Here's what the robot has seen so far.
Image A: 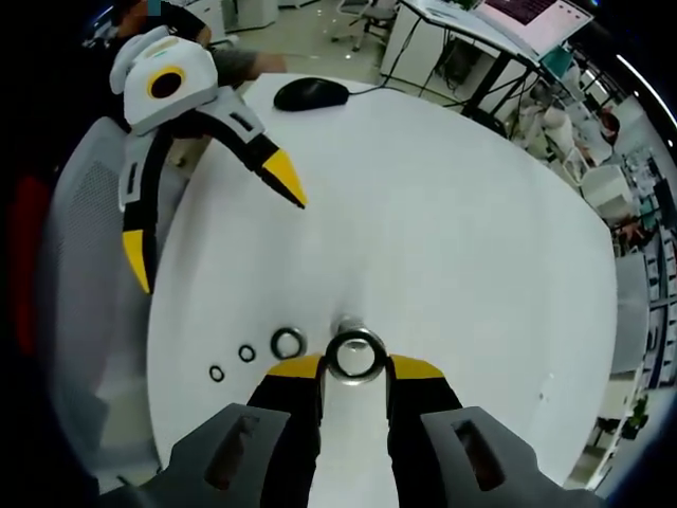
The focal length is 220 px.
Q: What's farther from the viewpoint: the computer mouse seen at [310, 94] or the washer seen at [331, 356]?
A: Probably the computer mouse.
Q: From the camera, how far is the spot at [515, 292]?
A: 24.8 cm, roughly.
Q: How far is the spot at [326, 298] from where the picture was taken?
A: Depth: 21.8 cm.
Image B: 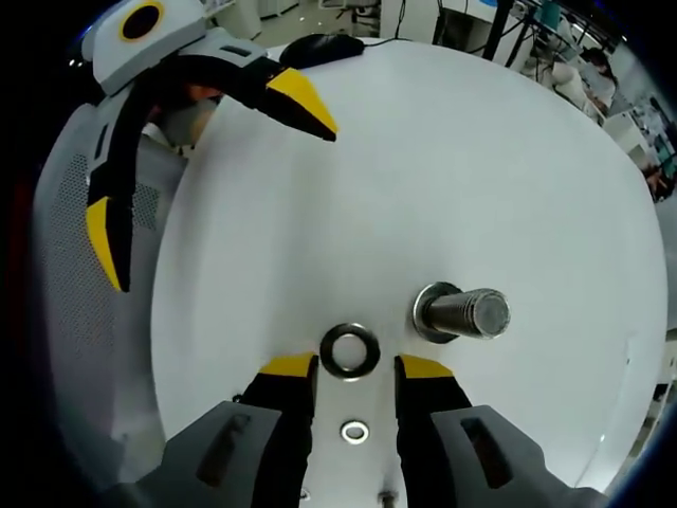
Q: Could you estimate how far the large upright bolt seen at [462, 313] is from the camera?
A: Looks like 7.1 cm.
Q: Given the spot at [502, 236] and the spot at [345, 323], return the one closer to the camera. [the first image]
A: I'd say the spot at [345, 323].
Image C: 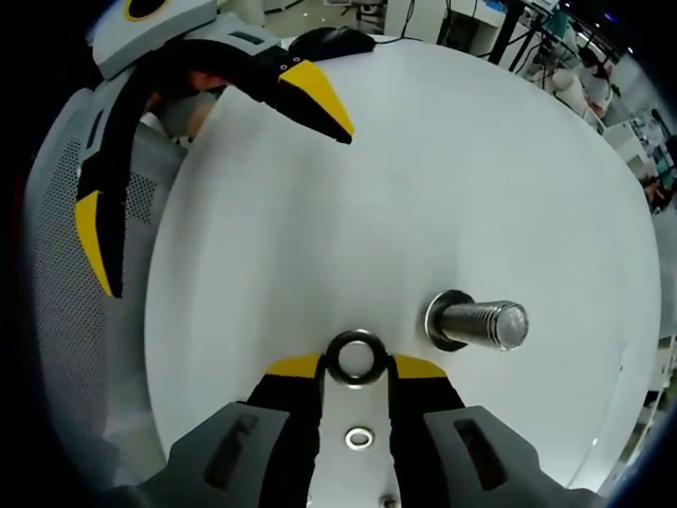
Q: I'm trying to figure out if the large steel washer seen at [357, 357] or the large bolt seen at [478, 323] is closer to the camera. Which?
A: It's the large bolt.
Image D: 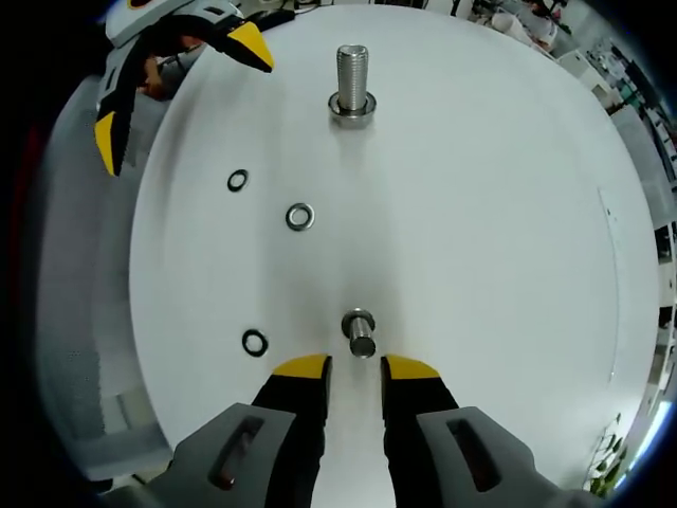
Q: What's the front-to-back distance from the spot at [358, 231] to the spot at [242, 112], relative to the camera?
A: I'd say 2.2 cm.
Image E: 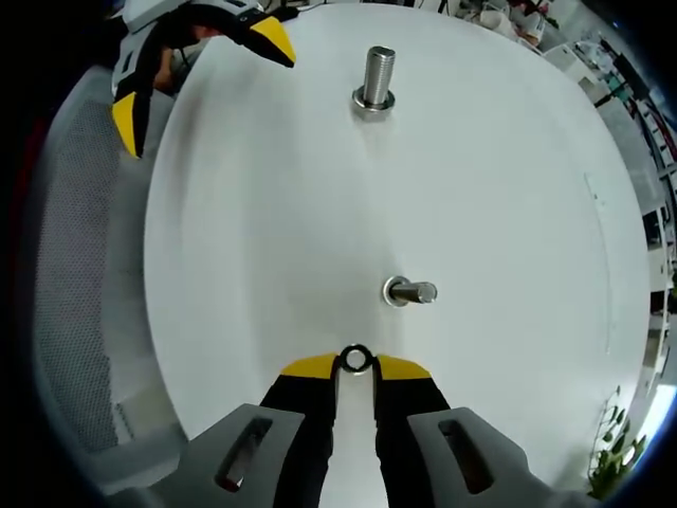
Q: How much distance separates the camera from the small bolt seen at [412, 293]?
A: The depth is 9.9 cm.
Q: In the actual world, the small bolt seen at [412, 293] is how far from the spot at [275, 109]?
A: I get 19.5 cm.
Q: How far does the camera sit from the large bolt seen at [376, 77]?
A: 12.2 cm or so.
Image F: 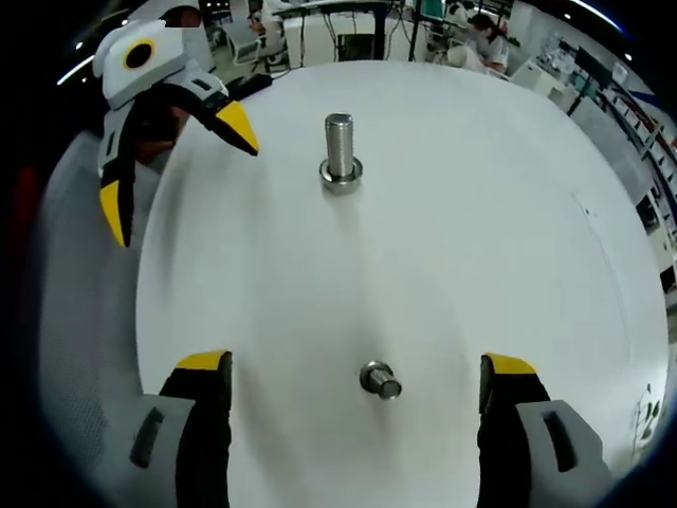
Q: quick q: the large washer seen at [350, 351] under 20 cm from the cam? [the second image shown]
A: yes
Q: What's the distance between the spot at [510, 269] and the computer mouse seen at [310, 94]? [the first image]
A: roughly 37.3 cm
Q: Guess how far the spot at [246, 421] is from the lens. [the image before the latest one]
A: The depth is 5.0 cm.
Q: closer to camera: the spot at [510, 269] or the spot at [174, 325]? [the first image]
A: The spot at [174, 325] is the nearer one.
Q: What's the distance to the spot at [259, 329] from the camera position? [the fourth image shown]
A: About 13.3 cm from the camera.
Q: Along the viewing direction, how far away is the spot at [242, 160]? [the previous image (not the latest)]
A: Around 16.0 cm.
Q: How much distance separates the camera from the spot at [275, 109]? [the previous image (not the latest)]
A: The depth is 16.8 cm.
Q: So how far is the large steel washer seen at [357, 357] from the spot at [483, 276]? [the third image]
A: My estimate is 9.7 cm.
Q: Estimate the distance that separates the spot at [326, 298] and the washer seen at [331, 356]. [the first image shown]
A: 9.4 cm or so.
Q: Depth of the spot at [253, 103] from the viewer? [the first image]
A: 26.7 cm.
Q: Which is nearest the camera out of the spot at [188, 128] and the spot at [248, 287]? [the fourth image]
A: The spot at [248, 287].
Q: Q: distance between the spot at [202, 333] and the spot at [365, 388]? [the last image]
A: Close to 12.6 cm.
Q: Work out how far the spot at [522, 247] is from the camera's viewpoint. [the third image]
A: I'd estimate 13.3 cm.
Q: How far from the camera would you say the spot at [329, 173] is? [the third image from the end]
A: It's about 14.8 cm away.
